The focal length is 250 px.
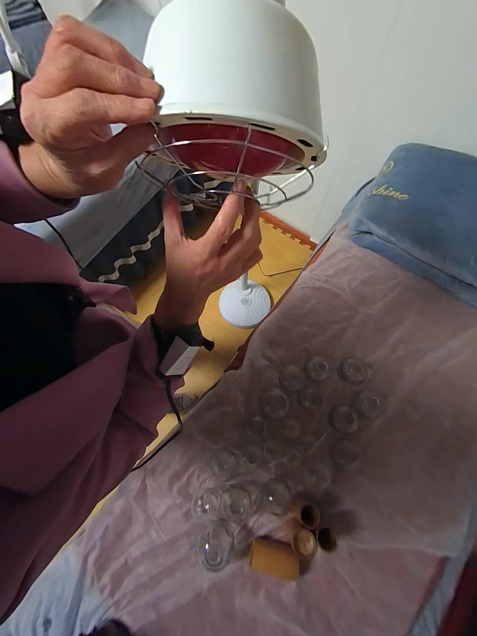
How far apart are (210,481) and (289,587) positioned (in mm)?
266

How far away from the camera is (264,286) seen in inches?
56.66

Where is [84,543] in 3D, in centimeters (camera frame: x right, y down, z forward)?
(-36.0, 52.6, 58.5)

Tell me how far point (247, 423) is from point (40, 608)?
1.917ft

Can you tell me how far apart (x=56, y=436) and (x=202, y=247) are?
0.20 meters

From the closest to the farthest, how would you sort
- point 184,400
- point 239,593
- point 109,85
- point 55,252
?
point 109,85
point 55,252
point 239,593
point 184,400

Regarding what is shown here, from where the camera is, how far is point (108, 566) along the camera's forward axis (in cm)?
55.6

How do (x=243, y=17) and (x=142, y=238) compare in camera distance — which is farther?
(x=142, y=238)

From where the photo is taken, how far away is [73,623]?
20.33 inches

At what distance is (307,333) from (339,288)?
0.600 ft

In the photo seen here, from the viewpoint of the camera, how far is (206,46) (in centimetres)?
19.0

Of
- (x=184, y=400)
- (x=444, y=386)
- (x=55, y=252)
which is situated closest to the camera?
(x=55, y=252)

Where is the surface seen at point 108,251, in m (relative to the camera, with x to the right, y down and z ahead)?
(-0.615, -0.315, 1.188)

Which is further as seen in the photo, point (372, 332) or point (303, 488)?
point (372, 332)

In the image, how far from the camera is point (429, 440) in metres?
0.62

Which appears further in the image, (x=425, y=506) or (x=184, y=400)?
(x=184, y=400)

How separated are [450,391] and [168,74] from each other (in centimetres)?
85.5

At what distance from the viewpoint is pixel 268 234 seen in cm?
159.4

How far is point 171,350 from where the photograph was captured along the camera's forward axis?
0.29 metres

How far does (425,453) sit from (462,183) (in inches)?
30.35

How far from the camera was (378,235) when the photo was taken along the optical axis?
0.79 meters

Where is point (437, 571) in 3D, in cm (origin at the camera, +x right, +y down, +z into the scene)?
(40.4, 51.5, 50.9)

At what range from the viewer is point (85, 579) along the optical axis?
549 mm
